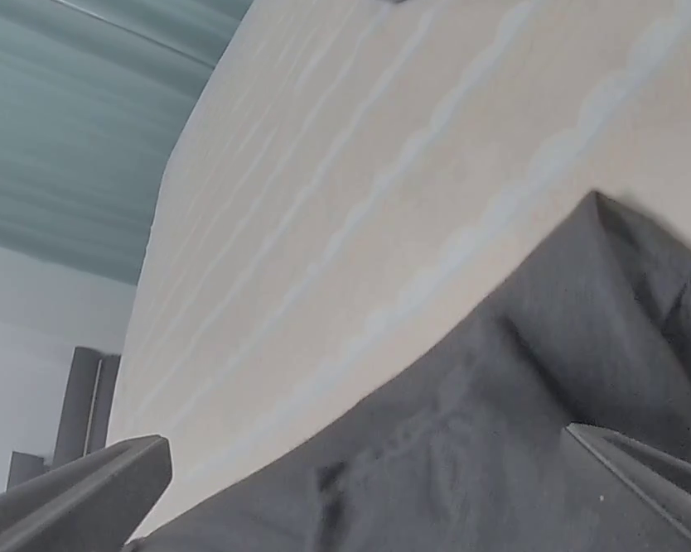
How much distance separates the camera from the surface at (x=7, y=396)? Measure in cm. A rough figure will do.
191 centimetres.
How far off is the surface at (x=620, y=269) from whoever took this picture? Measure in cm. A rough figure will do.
11 centimetres.
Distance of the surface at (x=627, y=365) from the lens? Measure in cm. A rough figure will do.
10 centimetres.
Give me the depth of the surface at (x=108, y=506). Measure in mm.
69 millimetres.
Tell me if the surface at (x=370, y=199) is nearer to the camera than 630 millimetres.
Yes.
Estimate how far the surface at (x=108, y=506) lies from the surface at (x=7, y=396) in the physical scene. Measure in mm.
2621 millimetres.
